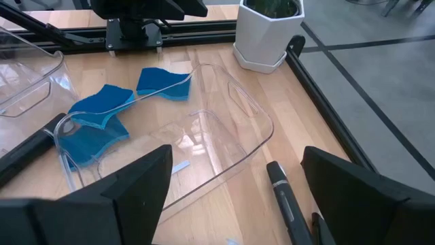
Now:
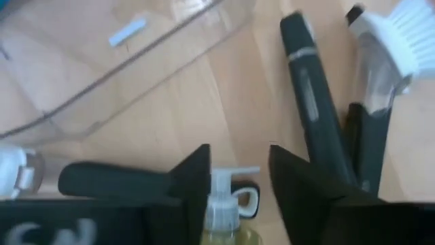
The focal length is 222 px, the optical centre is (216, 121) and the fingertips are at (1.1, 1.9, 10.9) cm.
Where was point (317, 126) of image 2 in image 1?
[294, 225]
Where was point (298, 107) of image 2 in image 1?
[282, 214]
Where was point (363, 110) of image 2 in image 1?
[319, 217]
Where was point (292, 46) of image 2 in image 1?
[274, 179]
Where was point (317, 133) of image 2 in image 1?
[295, 229]
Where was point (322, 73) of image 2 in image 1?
[292, 194]
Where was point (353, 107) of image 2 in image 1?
[314, 215]
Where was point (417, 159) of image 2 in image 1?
out of view
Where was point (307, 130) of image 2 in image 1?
[289, 228]
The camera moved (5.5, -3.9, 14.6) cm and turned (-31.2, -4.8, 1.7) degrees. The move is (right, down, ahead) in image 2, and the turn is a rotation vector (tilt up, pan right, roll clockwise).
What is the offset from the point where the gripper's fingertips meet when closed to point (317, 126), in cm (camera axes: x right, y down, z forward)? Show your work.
Match in image 1: (294, 225)
Lens distortion: small
Corrected for the turn = (294, 225) rotated by (31.2, 4.8, -1.7) degrees = (309, 96)
Shift in y = 96 - 126 = -30 px
Pixels from centre = 96 - 121 = -25 px
Depth = (focal length * move down - pixels from centre * move ahead) / shift = (222 * (-3.9) - (-25) * 14.6) / (-30) = (-865.8 - (-365)) / (-30) = -500.8 / (-30) = 16.7 cm
Right of the camera = (x - centre x) * depth / focal length = (317 - 216) * 16.7 / 222 = 7.6 cm
Down from the camera = (y - centre y) * depth / focal length = (126 - 121) * 16.7 / 222 = 0.4 cm
From the fingertips = (right, down, depth) - fingertips = (7.6, 0.4, 16.7) - (1.1, 1.9, 10.9) = (6.5, -1.5, 5.8) cm
Is that point where the fingertips would close? no
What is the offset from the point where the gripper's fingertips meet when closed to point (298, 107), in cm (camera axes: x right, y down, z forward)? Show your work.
Match in image 1: (282, 214)
Lens distortion: small, but the shift is too small to rely on once the turn is undone
Depth ≈ 18.7 cm
Right of the camera = (x - centre x) * depth / focal length = (298 - 216) * 18.7 / 222 = 6.9 cm
Down from the camera = (y - centre y) * depth / focal length = (107 - 121) * 18.7 / 222 = -1.2 cm
From the fingertips = (right, down, depth) - fingertips = (6.9, -1.2, 18.7) - (1.1, 1.9, 10.9) = (5.8, -3.1, 7.8) cm
Is that point where the fingertips would close? no
